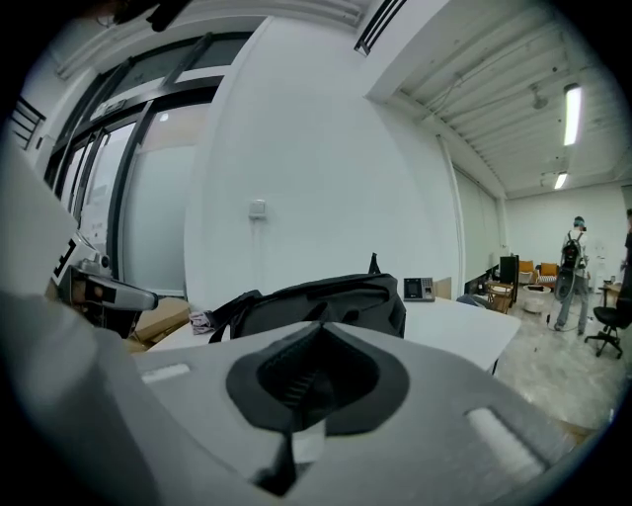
depth check: the spot at pixel (443, 178) vs the spot at pixel (237, 250), which is farther
Reply in plain English.
The spot at pixel (443, 178), by depth.
How far apart, point to point, are the spot at pixel (239, 201) and the spot at pixel (407, 173)? Reply in plain English.
Roughly 127.8 centimeters.
Please report the distance between the lens and the spot at pixel (239, 201). Reply in plain English.
That's 70.0 centimeters.
How far does the spot at pixel (407, 173) lie from the point of view of this shot? Reply in plain English.
The depth is 106.9 centimeters.
